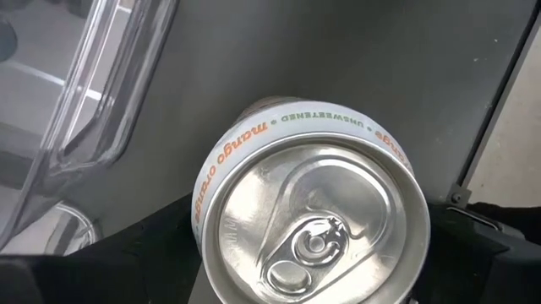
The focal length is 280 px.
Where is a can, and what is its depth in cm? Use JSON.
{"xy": [310, 225], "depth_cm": 7.1}
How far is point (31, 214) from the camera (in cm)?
16.7
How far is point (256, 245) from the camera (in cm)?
7.2
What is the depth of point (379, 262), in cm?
7.5
